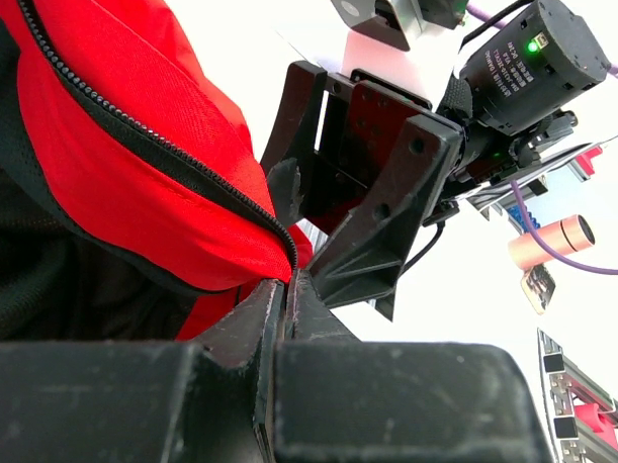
Relative to the surface at (400,76), the surface at (579,403) is further back by 540 mm.
The camera sees the surface at (498,297) at a depth of 686 mm.
Measured point to point, the surface at (443,450) and the surface at (498,297) are 737 mm apart.
The actual distance between the surface at (250,53) and the surface at (284,177) is close to 358 mm.
In camera coordinates, the surface at (284,177) has a depth of 217 mm.
Along the camera's viewing axis, the surface at (250,53) is 508 mm out.
